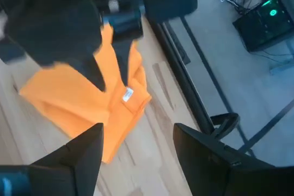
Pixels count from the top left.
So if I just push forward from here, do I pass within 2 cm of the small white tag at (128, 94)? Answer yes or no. No
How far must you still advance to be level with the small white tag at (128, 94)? 18.9 cm
